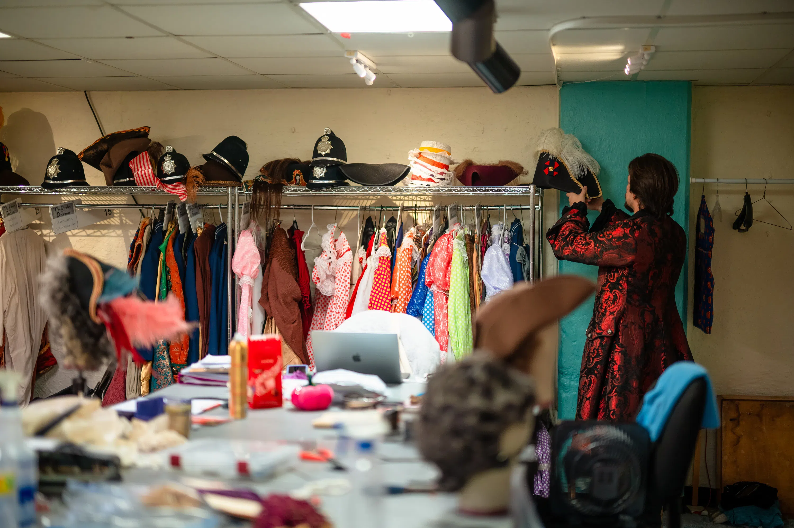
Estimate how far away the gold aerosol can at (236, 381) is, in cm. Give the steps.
Opposite edges: (238, 332), (237, 419)
Actual span ≈ 27.6 cm
Span in pixels = √((238 − 237)² + (419 − 332)²) = 87 px
Focal length ≈ 660 px
Distance from the camera = focal length × actual span ÷ span in pixels = 660 × 27.6 ÷ 87 = 209.4 cm
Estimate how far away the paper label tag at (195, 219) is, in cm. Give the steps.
Opposite edges: (190, 203), (198, 232)
Actual span ≈ 20.2 cm
Span in pixels = √((198 − 190)² + (232 − 203)²) = 30 px
Distance from the camera = focal length × actual span ÷ span in pixels = 660 × 20.2 ÷ 30 = 444.4 cm
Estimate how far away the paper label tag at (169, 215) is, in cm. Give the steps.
Opposite edges: (172, 199), (165, 231)
Actual span ≈ 21.7 cm
Span in pixels = √((172 − 165)² + (231 − 199)²) = 33 px
Distance from the camera = focal length × actual span ÷ span in pixels = 660 × 21.7 ÷ 33 = 434.0 cm
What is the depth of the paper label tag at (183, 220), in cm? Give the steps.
Opposite edges: (180, 202), (185, 232)
Actual span ≈ 20.8 cm
Span in pixels = √((185 − 180)² + (232 − 202)²) = 30 px
Distance from the camera = focal length × actual span ÷ span in pixels = 660 × 20.8 ÷ 30 = 457.6 cm
